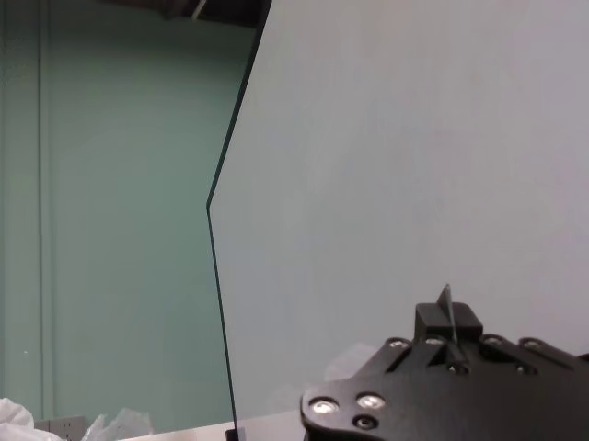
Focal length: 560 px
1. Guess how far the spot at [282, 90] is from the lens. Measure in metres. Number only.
0.55
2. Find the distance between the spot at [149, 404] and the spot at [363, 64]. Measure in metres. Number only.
1.33
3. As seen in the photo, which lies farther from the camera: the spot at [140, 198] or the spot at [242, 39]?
spot at [242, 39]
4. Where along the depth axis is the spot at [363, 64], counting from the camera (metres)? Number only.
0.38
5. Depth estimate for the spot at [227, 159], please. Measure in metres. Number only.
0.81
